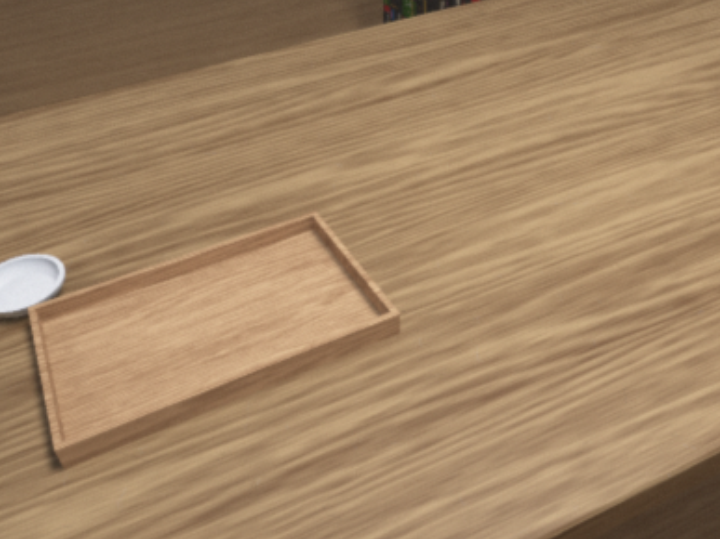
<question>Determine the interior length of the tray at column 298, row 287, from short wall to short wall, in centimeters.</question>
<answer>about 21.9 cm</answer>
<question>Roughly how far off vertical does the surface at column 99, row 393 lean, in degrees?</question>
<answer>about 90°</answer>
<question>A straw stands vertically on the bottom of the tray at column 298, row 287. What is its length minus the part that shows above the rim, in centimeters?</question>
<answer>about 1.4 cm</answer>
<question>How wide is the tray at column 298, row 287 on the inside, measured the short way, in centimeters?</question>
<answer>about 13.0 cm</answer>
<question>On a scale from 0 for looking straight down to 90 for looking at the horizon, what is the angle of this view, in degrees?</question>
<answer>about 50°</answer>
